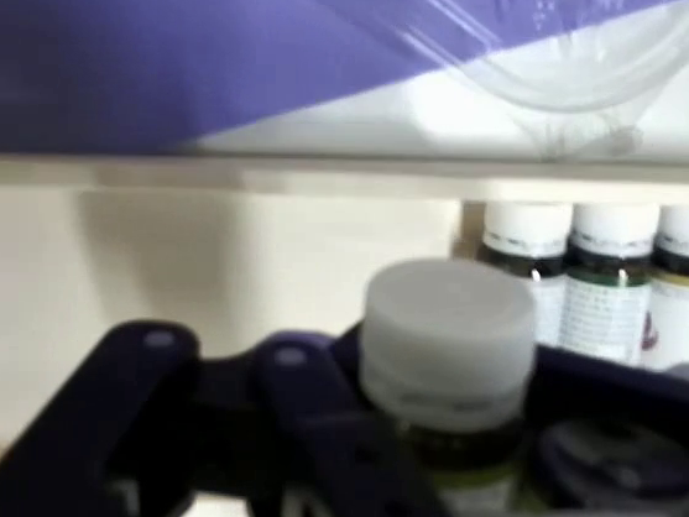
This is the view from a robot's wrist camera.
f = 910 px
Query: Let me know the depth of the spot at (97,225).
Result: approximately 235 mm
Query: What's the as-the-crow-flies distance from the spot at (405,0) to the spot at (629,236)?
Result: approximately 86 mm
Query: From this vantage point, how far off is the spot at (518,32)?
Result: approximately 244 mm
Query: How far off is the spot at (25,325) from whoever took this picture?
Result: approximately 240 mm
Query: Find the distance between the spot at (405,0) and the camera.
Result: approximately 235 mm
Query: the depth at the spot at (629,236)?
Result: approximately 248 mm
Query: Need depth of the spot at (128,12) from the camera.
Result: approximately 222 mm
Query: distance from the spot at (518,32) to the spot at (25,325)?
Result: approximately 154 mm
